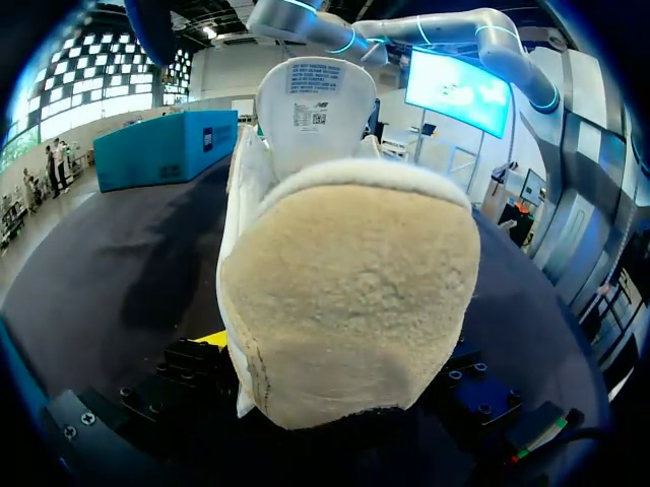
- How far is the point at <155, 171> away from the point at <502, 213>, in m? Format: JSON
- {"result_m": 2.868}
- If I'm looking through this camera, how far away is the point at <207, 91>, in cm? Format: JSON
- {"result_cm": 391.7}
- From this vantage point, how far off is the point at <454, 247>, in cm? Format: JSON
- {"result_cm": 4.3}
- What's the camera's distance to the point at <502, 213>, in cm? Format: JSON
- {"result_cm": 183.3}
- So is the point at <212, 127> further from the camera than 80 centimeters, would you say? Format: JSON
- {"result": false}
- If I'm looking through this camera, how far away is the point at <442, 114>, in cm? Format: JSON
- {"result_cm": 146.2}
